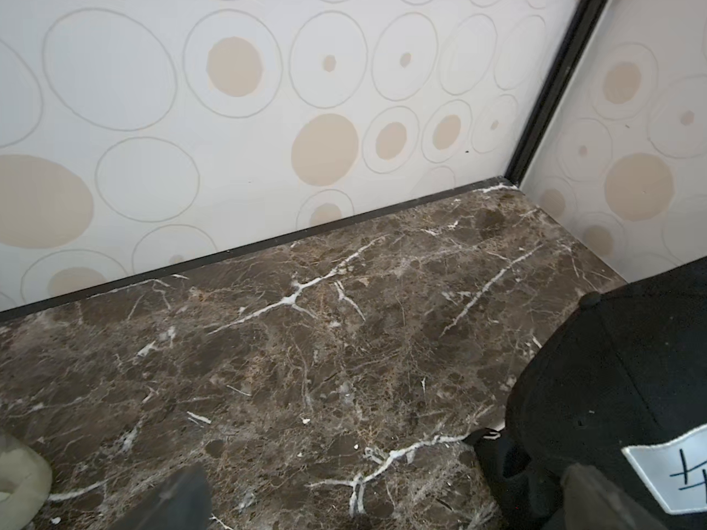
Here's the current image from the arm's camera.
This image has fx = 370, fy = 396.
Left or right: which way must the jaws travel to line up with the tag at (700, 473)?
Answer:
Right, that's it.
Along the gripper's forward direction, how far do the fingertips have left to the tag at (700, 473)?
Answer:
I'd say 2.3 inches.
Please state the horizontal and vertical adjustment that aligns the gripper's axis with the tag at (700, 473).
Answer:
Go 6.2 inches to the right and 3.0 inches down.
